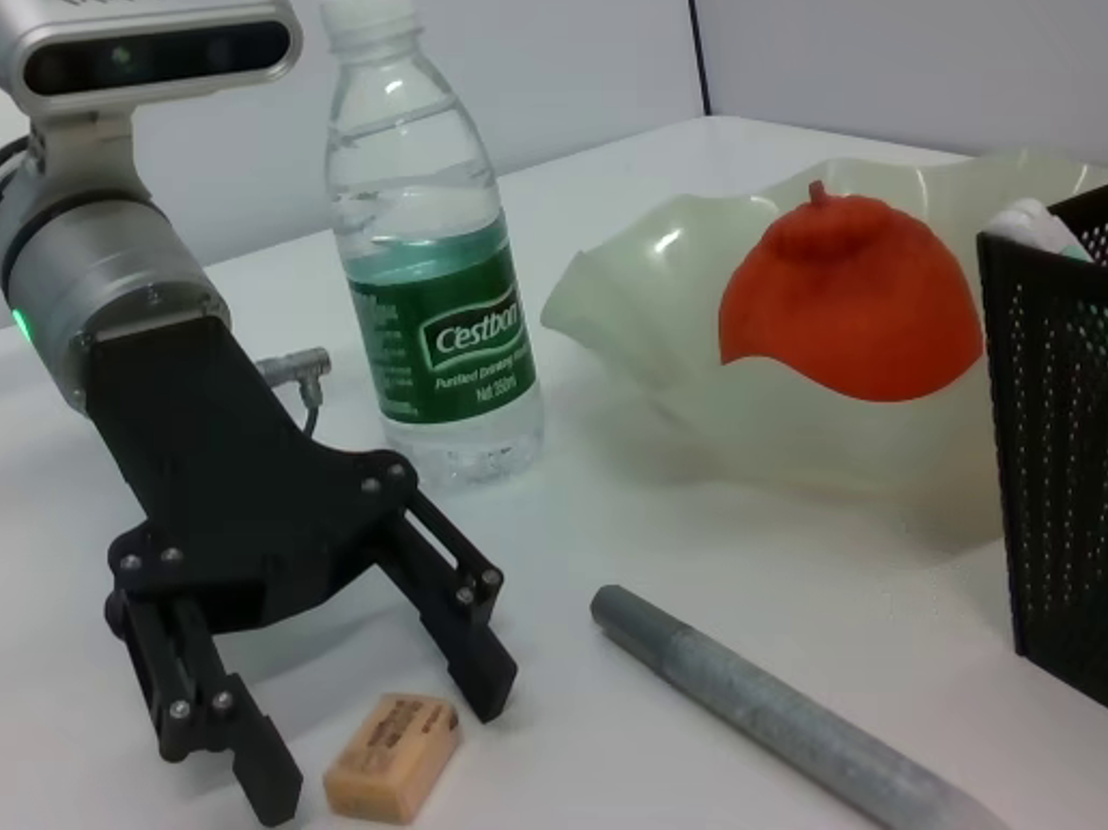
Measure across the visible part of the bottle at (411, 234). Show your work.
Actual size ~ 5.7 cm
Edge pixels: (341, 250), (502, 215)
Apparent size = sqrt((502 - 341)**2 + (250 - 215)**2) = 165 px
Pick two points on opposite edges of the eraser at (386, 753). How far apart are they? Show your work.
Actual size ~ 2.3 cm
Edge pixels: (356, 734), (434, 784)
Apparent size = sqrt((434 - 356)**2 + (784 - 734)**2) = 93 px
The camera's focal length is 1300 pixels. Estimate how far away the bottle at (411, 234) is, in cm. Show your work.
Depth = focal length * actual size / apparent size = 1300 * 5.7 / 165 = 44.9 cm
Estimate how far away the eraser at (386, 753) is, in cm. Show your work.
Depth = focal length * actual size / apparent size = 1300 * 2.3 / 93 = 32.2 cm
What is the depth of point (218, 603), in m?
0.326
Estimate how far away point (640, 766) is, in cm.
30.9
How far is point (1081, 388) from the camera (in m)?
0.271
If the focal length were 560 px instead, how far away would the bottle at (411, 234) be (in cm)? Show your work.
Depth = focal length * actual size / apparent size = 560 * 5.7 / 165 = 19.3 cm
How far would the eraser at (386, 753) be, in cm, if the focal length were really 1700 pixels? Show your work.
Depth = focal length * actual size / apparent size = 1700 * 2.3 / 93 = 42.0 cm
